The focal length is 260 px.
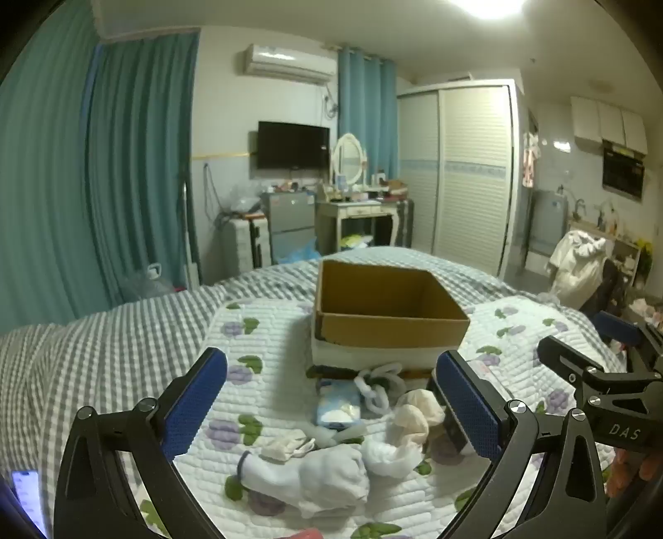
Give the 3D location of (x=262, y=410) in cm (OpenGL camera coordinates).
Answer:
(-8.6, -17.1, -29.3)

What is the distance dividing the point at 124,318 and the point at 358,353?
0.485 meters

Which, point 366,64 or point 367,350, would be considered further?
point 366,64

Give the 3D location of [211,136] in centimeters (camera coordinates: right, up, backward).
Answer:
(-94.9, 115.2, -168.4)

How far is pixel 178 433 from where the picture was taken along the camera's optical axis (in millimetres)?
63

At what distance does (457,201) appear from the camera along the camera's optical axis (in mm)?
2267

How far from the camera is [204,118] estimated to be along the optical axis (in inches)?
62.68

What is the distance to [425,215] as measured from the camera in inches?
104.35

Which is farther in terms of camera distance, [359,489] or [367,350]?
[367,350]

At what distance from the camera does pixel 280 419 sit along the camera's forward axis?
28.6 centimetres

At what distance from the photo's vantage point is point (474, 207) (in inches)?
83.40

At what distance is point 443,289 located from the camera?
414mm

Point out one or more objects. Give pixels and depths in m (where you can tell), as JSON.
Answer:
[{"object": "cardboard box", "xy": [385, 307], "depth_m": 0.498}, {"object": "white chain toy", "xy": [377, 389]}, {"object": "small blue-and-white packet", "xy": [338, 402], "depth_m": 0.294}, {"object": "rolled cream socks", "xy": [414, 411], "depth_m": 0.240}, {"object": "dark hair tie", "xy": [241, 462]}, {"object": "flowered quilt", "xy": [265, 332], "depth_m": 0.429}]

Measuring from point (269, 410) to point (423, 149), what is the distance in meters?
2.892

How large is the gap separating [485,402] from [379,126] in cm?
300.6

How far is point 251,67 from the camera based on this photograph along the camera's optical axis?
152.1 centimetres

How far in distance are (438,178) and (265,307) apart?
254.5 cm

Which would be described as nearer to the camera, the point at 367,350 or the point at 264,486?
the point at 264,486
